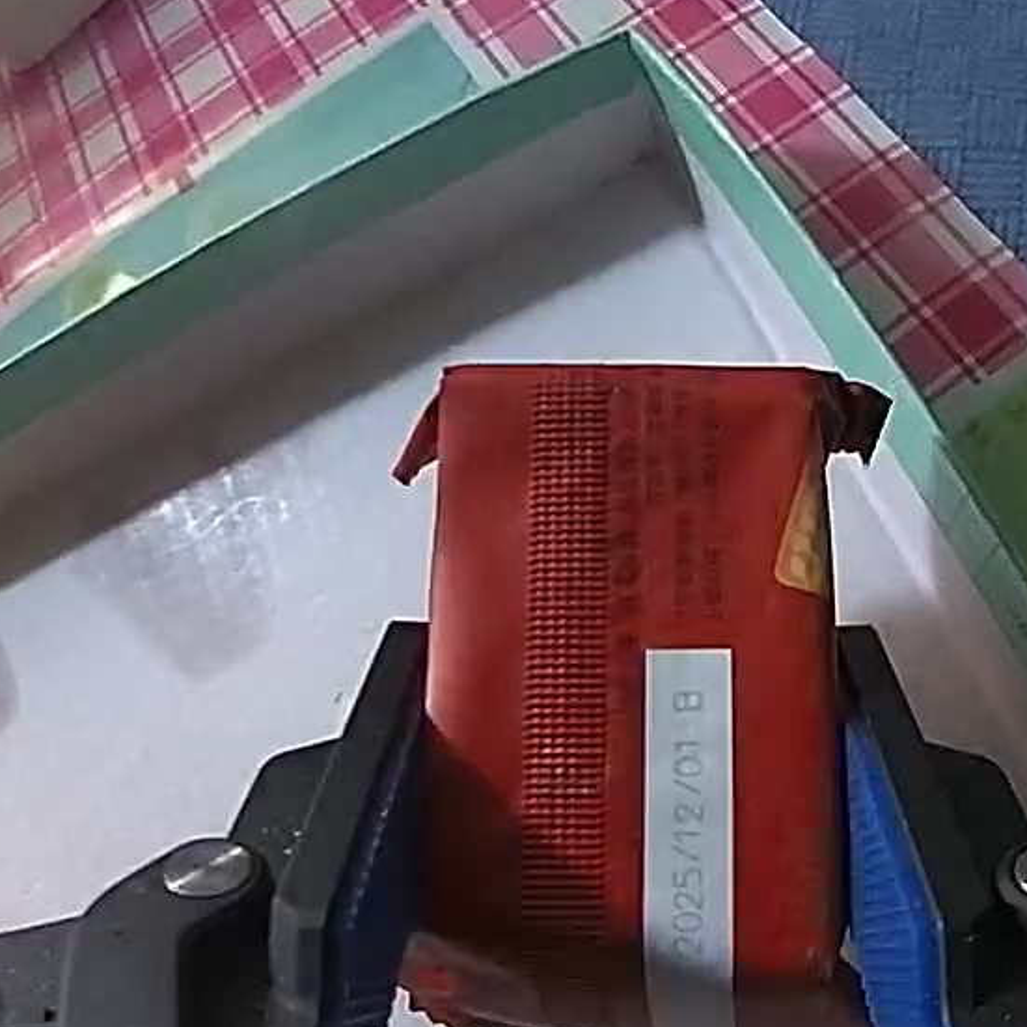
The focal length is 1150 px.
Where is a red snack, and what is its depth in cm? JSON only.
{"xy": [632, 850], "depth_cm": 9.3}
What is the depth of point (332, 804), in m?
0.084
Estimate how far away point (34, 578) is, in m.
0.183
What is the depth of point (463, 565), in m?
0.106
